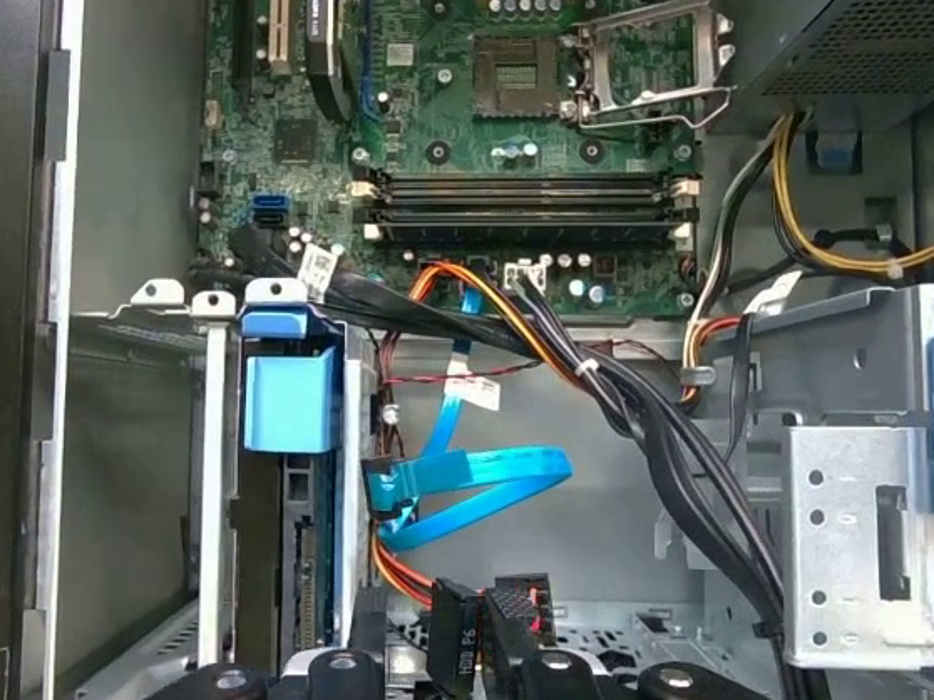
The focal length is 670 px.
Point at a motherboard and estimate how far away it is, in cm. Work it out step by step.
Pixel: (392, 129)
Endpoints: (203, 137), (695, 137)
Span in pixels = 695 − 203 = 492 px
Actual span ≈ 24.3 cm
Depth = focal length × actual span / span in pixels = 670 × 24.3 / 492 = 33.1 cm
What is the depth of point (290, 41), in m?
0.327
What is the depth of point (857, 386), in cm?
19.5
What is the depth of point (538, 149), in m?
0.324
